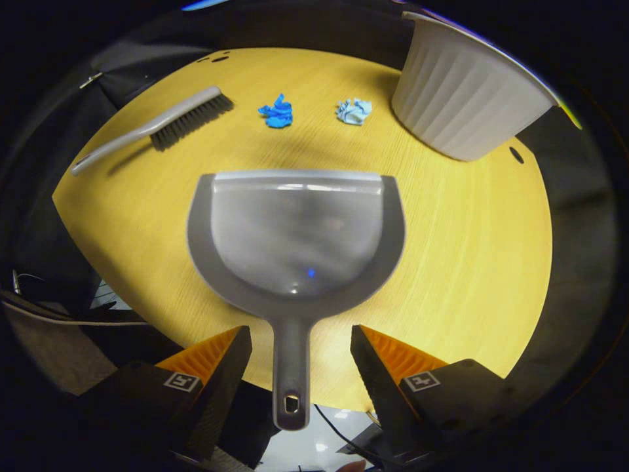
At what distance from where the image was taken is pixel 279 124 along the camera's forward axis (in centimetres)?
25.2

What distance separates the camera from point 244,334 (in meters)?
0.126

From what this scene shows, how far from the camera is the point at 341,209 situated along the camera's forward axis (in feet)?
0.708

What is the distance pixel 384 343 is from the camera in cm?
10.9

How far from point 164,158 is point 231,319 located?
27.9 cm

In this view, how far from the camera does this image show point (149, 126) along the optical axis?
18.7 centimetres

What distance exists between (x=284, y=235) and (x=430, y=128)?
0.259 metres

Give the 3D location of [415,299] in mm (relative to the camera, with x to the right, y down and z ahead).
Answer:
(111, 76, 200)

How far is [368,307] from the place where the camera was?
19.7 cm

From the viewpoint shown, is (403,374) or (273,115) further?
(273,115)

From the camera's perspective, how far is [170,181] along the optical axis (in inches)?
8.98

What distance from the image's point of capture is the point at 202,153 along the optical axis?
0.790 ft

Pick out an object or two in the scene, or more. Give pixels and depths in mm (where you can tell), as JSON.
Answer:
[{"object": "pale blue scrap", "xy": [354, 111], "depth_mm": 244}, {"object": "grey broom", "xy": [154, 127], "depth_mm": 191}, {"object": "grey dustpan", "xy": [295, 240], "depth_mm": 208}, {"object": "yellow desktop", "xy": [468, 250], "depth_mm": 218}, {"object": "white ribbed bin", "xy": [462, 98]}]

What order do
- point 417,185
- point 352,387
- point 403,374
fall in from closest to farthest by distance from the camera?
1. point 403,374
2. point 352,387
3. point 417,185

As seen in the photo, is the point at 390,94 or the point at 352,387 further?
the point at 390,94

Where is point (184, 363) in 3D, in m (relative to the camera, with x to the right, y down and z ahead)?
(-0.068, 0.077, 0.076)

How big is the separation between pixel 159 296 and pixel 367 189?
10.97 inches

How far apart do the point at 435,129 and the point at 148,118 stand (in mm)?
518
